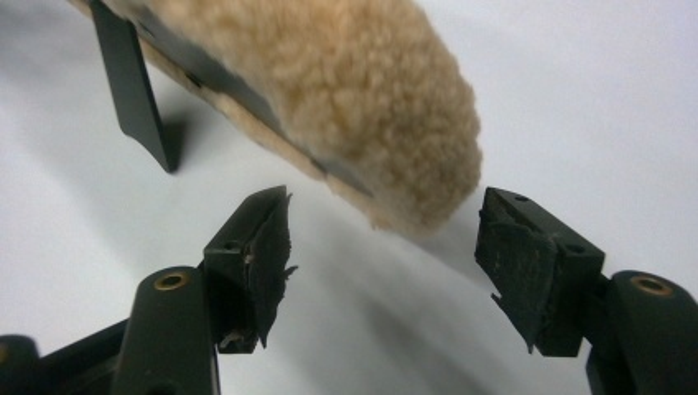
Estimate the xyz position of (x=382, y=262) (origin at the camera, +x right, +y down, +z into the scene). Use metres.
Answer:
(0.014, 0.027, 0.149)

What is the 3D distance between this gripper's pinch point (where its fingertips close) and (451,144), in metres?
0.043

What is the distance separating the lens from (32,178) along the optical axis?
0.187m

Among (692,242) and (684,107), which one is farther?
(684,107)

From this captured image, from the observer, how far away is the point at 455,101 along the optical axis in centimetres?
7.3

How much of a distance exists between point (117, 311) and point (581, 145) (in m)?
0.220

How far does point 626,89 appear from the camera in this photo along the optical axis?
185 mm

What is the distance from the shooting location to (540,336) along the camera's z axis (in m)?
0.071

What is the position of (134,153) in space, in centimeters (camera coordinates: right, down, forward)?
(-11.5, -2.3, 19.1)

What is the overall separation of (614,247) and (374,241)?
9.7 cm

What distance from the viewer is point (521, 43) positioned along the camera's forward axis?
20.9 centimetres

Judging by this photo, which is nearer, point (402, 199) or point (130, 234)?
point (402, 199)

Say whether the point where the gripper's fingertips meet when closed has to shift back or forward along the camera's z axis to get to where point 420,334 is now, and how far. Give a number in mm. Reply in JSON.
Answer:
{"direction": "forward", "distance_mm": 21}

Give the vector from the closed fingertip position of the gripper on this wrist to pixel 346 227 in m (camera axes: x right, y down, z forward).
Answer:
(-0.010, 0.007, 0.046)

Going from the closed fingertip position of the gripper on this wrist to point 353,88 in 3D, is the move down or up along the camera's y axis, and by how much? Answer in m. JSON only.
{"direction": "up", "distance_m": 0.025}

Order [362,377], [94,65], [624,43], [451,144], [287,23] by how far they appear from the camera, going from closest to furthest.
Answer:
[287,23] < [451,144] < [362,377] < [624,43] < [94,65]

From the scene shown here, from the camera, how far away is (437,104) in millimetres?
69

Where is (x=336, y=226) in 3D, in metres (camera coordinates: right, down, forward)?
(-0.005, 0.013, 0.159)

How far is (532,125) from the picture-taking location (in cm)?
17.8

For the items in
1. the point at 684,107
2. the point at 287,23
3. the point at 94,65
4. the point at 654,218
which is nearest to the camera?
the point at 287,23

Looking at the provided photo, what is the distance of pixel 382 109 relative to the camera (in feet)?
0.203

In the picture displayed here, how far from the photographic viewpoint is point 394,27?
0.060 meters

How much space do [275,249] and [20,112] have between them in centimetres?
23.2

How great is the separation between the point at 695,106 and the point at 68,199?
0.315 metres

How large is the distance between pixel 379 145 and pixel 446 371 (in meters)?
0.099

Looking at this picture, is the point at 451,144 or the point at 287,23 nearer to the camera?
the point at 287,23

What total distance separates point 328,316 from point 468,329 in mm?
53
